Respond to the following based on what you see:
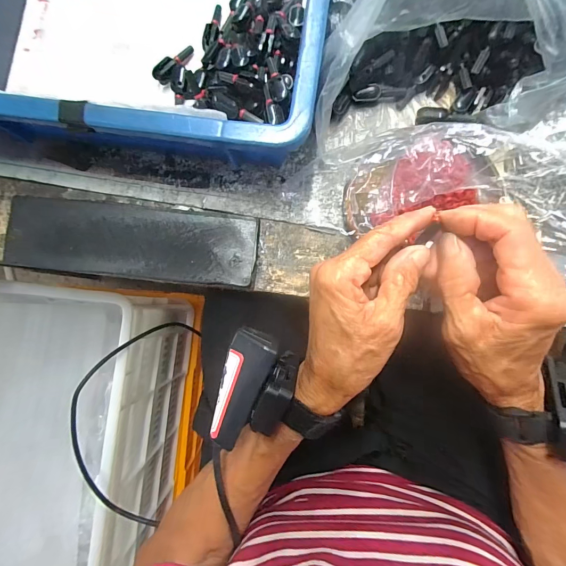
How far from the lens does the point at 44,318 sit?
0.449 meters

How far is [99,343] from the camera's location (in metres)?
0.494

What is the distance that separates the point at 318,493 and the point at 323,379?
17.3cm

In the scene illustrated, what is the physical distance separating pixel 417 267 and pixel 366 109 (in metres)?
0.160

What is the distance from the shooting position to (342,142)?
27.7cm

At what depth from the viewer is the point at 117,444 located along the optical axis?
0.394 m

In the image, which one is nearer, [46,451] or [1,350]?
[1,350]

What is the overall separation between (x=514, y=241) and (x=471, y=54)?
6.98 inches

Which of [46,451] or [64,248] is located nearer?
[64,248]

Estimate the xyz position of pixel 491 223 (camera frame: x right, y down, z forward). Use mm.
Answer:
(112, -33, 183)

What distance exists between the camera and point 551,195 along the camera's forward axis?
0.250 metres

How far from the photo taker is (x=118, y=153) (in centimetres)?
27.9

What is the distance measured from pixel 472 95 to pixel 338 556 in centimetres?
36.2

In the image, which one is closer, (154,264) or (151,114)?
(151,114)

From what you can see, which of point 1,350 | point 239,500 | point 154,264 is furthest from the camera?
point 1,350

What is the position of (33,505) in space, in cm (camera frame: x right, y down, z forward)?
(-34.7, 30.5, 44.7)

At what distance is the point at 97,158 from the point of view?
277 mm

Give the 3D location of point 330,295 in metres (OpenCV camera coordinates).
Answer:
(0.026, 0.007, 0.188)

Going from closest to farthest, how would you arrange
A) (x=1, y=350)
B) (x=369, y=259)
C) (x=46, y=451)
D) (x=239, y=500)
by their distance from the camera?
(x=369, y=259), (x=239, y=500), (x=1, y=350), (x=46, y=451)

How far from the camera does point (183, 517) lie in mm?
244

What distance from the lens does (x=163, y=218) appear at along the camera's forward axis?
0.264 metres

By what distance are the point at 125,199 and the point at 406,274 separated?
0.238m

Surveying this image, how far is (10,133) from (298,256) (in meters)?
0.276
